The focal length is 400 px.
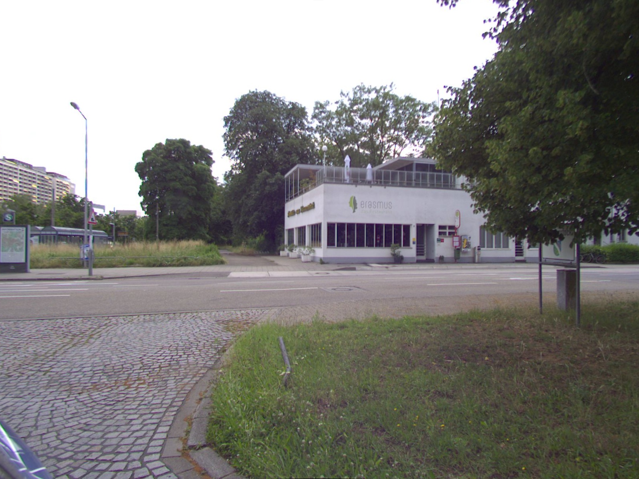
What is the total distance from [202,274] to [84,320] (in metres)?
13.8

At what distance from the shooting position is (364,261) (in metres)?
25.3

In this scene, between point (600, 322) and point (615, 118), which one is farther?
point (600, 322)

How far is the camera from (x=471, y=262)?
2751cm

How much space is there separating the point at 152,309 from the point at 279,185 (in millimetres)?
28681

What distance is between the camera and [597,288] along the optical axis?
14707 mm

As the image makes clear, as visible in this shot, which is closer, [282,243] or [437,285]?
[437,285]

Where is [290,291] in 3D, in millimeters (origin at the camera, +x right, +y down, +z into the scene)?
(-940, 1680, 13144)

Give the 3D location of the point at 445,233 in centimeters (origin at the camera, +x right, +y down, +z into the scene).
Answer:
(870, -40, 2735)

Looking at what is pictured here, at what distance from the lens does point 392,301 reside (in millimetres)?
10006

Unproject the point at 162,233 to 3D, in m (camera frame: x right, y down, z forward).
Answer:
(-26.30, -0.98, 66.70)

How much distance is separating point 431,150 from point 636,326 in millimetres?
4132

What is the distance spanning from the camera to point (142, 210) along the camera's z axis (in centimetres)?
6652

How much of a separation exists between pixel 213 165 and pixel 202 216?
1003 centimetres

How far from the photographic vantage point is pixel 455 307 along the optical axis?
369 inches

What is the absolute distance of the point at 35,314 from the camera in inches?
354

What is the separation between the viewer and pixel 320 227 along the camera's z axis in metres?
25.6

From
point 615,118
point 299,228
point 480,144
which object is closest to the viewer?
point 615,118

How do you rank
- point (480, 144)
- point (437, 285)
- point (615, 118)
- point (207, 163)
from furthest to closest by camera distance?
1. point (207, 163)
2. point (437, 285)
3. point (480, 144)
4. point (615, 118)

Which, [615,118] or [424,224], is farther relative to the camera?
[424,224]

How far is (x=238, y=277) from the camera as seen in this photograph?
69.6ft

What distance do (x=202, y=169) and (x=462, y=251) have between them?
174ft

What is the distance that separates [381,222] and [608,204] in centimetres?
2138
